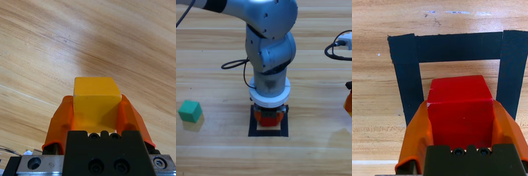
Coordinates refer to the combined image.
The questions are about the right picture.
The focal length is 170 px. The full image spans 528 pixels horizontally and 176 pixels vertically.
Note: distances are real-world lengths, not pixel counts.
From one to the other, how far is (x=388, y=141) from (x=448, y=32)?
0.122m

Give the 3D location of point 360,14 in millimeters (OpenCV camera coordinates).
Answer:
(-55, -50, 122)

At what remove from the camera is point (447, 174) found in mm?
66

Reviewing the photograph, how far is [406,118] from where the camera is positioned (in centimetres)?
16.0

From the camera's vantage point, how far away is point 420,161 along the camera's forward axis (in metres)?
0.088

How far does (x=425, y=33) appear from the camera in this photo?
0.125m

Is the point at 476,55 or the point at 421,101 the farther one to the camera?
the point at 421,101

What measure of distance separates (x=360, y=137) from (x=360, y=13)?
0.384 feet

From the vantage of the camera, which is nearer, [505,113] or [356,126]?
[505,113]

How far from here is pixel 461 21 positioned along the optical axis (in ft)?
0.391

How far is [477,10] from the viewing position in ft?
0.378

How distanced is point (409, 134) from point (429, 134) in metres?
0.012

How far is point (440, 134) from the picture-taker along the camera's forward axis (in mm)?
114

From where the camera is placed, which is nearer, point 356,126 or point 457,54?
point 457,54

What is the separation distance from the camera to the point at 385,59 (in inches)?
5.35

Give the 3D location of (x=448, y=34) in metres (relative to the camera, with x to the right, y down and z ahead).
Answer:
(0.006, -0.038, 0.124)
